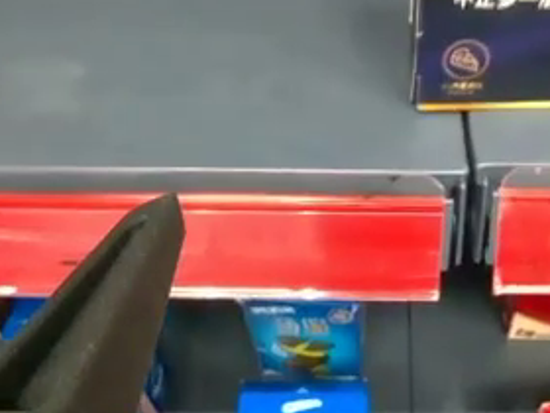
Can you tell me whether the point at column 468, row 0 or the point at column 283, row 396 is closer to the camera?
The point at column 468, row 0.
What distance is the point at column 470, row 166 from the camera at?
Around 9.0 inches.
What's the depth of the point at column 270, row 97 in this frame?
Around 10.3 inches.
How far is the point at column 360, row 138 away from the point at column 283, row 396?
Around 11.3 inches.
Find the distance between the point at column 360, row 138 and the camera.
Around 9.4 inches.
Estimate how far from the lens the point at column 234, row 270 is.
Around 9.5 inches.
